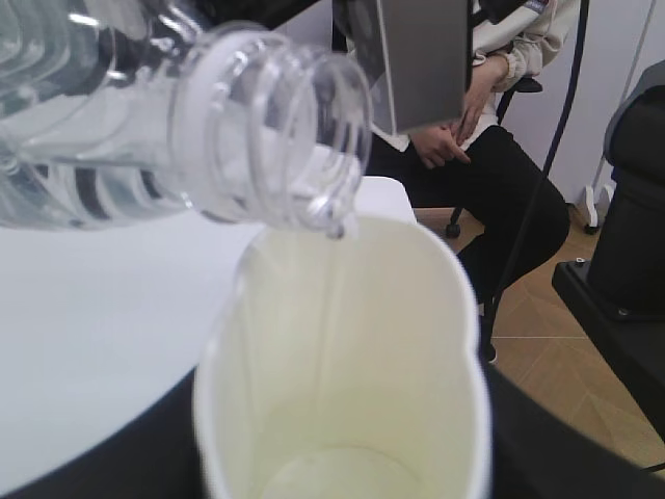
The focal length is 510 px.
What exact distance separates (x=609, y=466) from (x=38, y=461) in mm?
339

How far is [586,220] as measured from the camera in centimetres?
208.4

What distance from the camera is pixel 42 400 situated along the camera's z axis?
347 mm

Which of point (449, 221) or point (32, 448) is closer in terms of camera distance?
point (32, 448)

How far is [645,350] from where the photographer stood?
0.328 m

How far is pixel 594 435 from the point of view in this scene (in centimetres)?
111.0

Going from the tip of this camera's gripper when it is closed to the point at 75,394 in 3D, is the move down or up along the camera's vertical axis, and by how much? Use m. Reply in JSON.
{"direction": "down", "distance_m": 0.079}

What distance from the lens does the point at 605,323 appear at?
355 mm

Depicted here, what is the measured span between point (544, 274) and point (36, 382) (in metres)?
1.534

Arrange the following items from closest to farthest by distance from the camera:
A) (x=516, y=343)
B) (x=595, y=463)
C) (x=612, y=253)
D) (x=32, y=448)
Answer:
(x=595, y=463)
(x=32, y=448)
(x=612, y=253)
(x=516, y=343)

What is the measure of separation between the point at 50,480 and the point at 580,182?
7.563 feet

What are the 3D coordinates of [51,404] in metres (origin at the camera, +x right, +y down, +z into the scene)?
(-0.187, 0.115, 0.344)

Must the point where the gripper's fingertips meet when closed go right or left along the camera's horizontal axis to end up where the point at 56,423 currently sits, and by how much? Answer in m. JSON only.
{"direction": "left", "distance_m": 0.180}

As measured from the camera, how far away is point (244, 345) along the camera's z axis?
111 millimetres

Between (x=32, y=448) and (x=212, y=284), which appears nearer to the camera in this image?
(x=32, y=448)

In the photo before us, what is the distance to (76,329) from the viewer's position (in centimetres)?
40.6

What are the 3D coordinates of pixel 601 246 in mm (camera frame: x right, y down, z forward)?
(197, 10, 378)

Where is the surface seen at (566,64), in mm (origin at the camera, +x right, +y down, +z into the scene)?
(829, -594, 1829)

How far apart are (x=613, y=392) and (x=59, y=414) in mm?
1238

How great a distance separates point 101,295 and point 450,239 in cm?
161.4

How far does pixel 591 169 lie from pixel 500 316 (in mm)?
988

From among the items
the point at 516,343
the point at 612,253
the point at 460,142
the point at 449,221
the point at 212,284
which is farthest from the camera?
the point at 449,221

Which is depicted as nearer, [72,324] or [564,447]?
[564,447]

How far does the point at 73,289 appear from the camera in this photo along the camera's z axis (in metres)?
0.448

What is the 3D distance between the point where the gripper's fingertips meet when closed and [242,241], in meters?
0.418

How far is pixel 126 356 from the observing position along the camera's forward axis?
0.384m

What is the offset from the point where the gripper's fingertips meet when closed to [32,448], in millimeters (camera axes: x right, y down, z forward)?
(-186, 100, 195)
